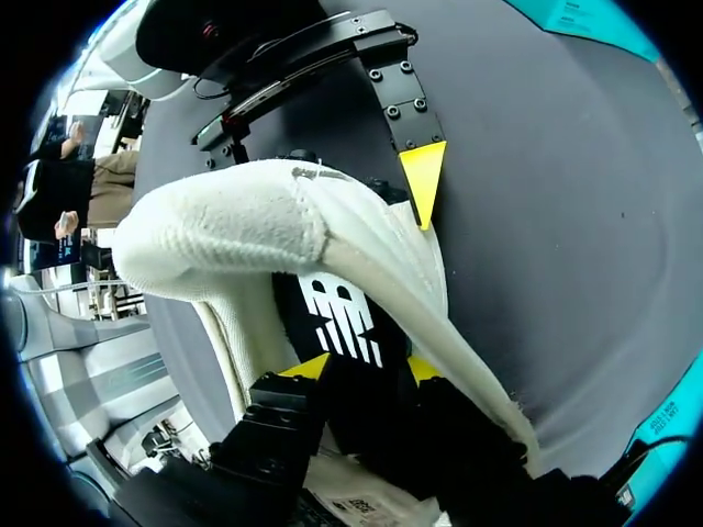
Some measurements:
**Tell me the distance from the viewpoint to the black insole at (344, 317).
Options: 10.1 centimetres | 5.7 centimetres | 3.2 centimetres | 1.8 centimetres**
10.1 centimetres

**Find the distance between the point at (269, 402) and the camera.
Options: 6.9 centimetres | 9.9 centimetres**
6.9 centimetres

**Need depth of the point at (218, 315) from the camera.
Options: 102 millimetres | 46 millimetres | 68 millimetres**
68 millimetres

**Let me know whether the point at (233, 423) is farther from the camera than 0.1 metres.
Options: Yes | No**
Yes

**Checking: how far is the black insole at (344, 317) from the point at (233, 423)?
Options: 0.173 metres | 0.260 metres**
0.260 metres

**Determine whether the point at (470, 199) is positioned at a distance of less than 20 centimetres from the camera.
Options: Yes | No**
Yes

